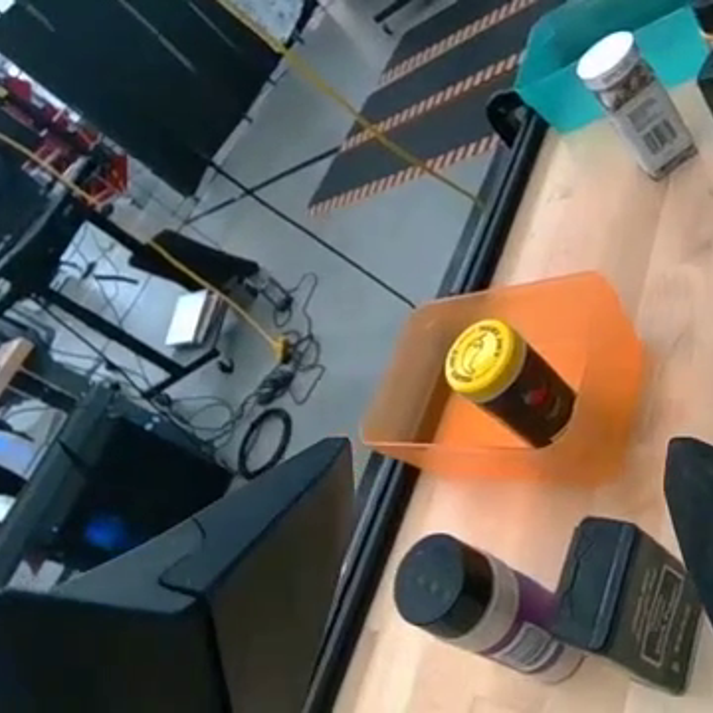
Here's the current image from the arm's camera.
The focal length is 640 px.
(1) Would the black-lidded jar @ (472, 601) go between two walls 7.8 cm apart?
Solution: Yep.
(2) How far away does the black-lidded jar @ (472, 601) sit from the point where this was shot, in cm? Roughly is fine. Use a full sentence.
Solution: From where the picture was taken, the black-lidded jar @ (472, 601) is about 29 cm away.
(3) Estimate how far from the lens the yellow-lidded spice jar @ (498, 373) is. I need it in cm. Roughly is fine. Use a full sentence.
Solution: The yellow-lidded spice jar @ (498, 373) is at a depth of 35 cm.
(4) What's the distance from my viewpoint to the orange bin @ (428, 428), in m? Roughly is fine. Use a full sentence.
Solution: Measured from the camera, the orange bin @ (428, 428) is 0.51 m away.
